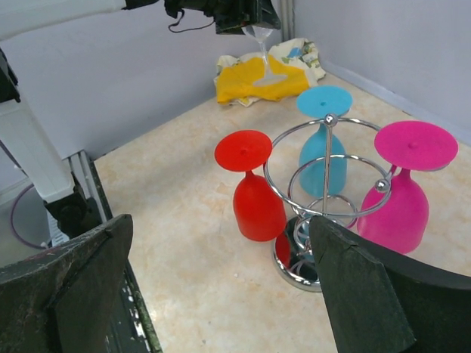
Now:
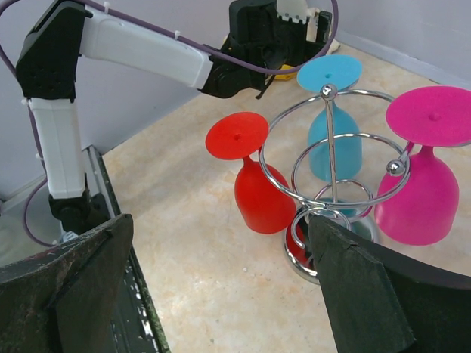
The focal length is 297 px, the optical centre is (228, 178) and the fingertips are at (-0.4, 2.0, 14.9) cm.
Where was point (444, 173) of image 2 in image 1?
[418, 193]
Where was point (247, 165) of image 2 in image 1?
[248, 178]
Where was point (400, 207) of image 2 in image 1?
[380, 220]
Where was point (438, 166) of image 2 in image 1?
[413, 187]
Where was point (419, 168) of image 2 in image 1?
[398, 187]
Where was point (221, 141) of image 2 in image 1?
[229, 155]
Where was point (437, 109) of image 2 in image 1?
[415, 139]
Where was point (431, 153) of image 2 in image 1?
[408, 176]
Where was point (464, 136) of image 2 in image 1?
[436, 163]
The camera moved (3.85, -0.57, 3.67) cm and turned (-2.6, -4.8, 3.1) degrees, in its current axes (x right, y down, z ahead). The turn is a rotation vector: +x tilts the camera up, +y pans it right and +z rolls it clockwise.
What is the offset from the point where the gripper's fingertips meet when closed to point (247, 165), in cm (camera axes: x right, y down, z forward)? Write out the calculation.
In image 1: (248, 178)
Lens distortion: small
Without the rotation = (248, 178) rotated by (2.6, 4.8, -3.1) degrees = (273, 163)
Disparity in x = 273 - 247 = 26 px
Pixels from centre = 273 - 228 = 45 px
Depth = (focal length * move right - pixels from centre * move ahead) / disparity = (297 * 3.85 - 45 * 3.67) / 26 = (1143.45 - 165.15) / 26 = 978.3 / 26 = 37.6 cm
Right of the camera = (x - centre x) * depth / focal length = (247 - 228) * 37.6 / 297 = 2.4 cm
Down from the camera = (y - centre y) * depth / focal length = (165 - 178) * 37.6 / 297 = -1.6 cm
From the fingertips = (right, down, depth) - fingertips = (2.4, -1.6, 37.6) - (-0.4, 2.0, 14.9) = (2.8, -3.6, 22.7) cm
Would closing now pinch that exact spot? no
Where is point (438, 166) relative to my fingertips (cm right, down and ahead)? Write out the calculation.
In image 1: (413, 187)
Lens distortion: small
Without the rotation = (413, 187) rotated by (2.6, 4.8, -3.1) degrees = (449, 162)
Disparity in x = 449 - 438 = 11 px
Pixels from centre = 449 - 228 = 221 px
Depth = (focal length * move right - pixels from centre * move ahead) / disparity = (297 * 3.85 - 221 * 3.67) / 11 = (1143.45 - 811.07) / 11 = 332.38 / 11 = 30.2 cm
Right of the camera ≈ 21.5 cm
Down from the camera ≈ -1.2 cm
From the fingertips = (right, down, depth) - fingertips = (21.5, -1.2, 30.2) - (-0.4, 2.0, 14.9) = (21.9, -3.2, 15.3) cm
Would closing now pinch that exact spot? no
